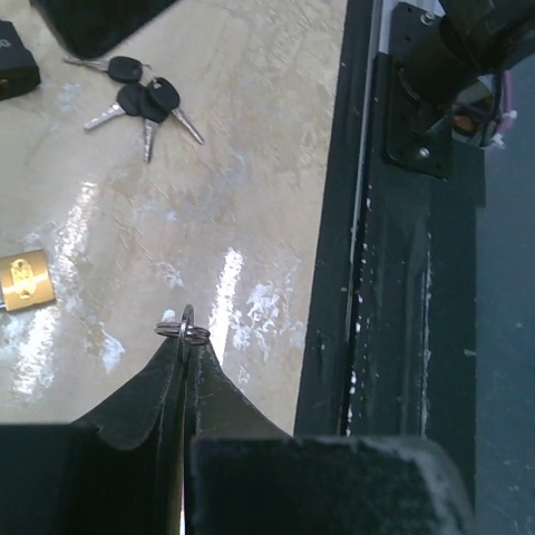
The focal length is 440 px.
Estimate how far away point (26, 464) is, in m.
0.03
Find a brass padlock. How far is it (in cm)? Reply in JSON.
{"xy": [23, 275], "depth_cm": 28.4}
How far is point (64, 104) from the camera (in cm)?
33.8
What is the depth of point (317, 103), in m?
0.41
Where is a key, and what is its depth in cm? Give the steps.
Location: (123, 69)
Endpoints: (66, 61), (141, 72)
Size in the image = sqrt((141 - 66)^2 + (72 - 61)^2) = 76 px
Real size ≈ 6.1 cm
Distance = focal length * real size / size in the image = 440 * 6.1 / 76 = 35.3 cm
